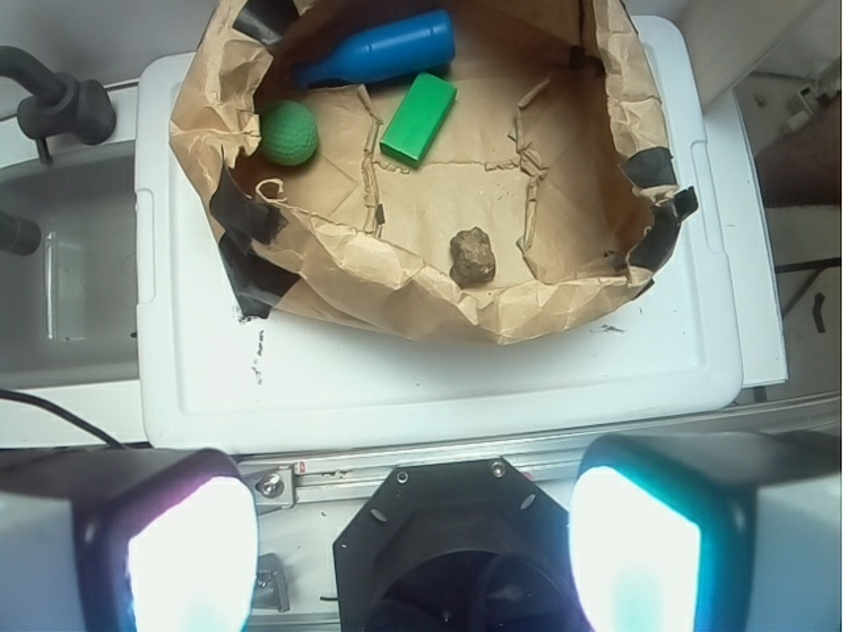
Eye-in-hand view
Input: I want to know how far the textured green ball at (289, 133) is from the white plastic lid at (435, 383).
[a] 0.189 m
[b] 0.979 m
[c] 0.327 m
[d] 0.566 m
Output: [a] 0.189 m
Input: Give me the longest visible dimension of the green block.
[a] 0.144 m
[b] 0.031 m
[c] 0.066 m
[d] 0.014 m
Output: [c] 0.066 m
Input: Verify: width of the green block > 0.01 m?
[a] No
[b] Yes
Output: [b] Yes
